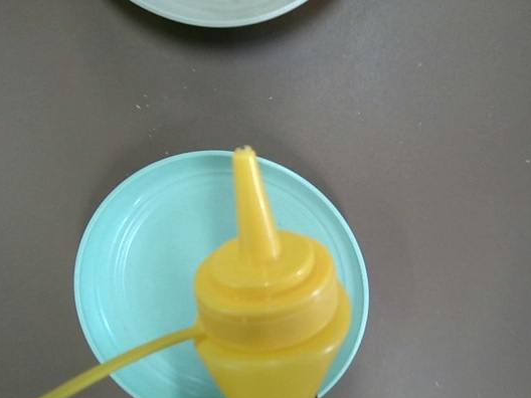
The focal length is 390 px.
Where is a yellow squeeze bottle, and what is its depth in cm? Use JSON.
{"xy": [273, 321], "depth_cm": 9.5}
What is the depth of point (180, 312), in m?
0.285
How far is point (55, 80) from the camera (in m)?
0.256
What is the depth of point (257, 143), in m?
0.267
